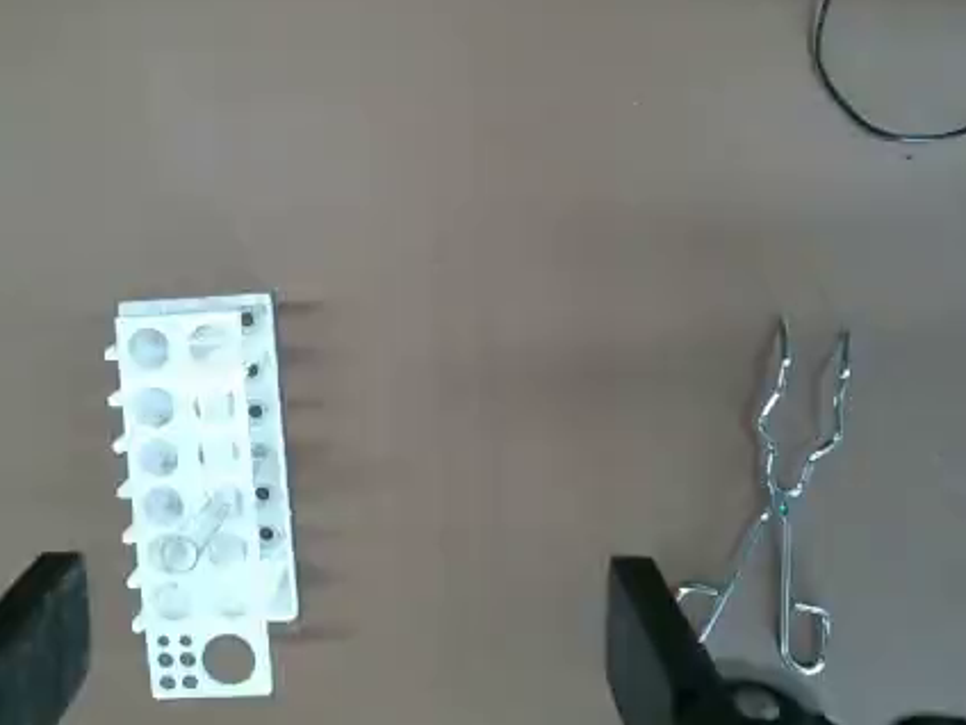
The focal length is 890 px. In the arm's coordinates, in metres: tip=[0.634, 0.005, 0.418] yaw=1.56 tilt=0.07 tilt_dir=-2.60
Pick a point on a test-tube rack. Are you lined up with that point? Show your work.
Test-tube rack: at (203, 484)
Spot straight below the gripper: (421, 313)
Error right in the picture ≈ -0.119 m
Error up in the picture ≈ -0.086 m
Picture right, in the arm's axes = (cos(yaw), sin(yaw)) = (cos(1.56), sin(1.56)) = (0.011, 1.000)
Picture up, in the arm's axes = (-sin(yaw), cos(yaw)) = (-1.000, 0.011)
Move = error right × picture right + error up × picture up = -0.119 × (0.011, 1.000) + (-0.086) × (-1.000, 0.011) = (0.085, -0.120) m
Target = tip + move = (0.634, 0.005) + (0.085, -0.120) = (0.719, -0.115) m
Length of the move = √(0.085² + (-0.120)²) = 0.147 m
Lined up (within 0.02 m)? 0.147 ≥ 0.02, so no
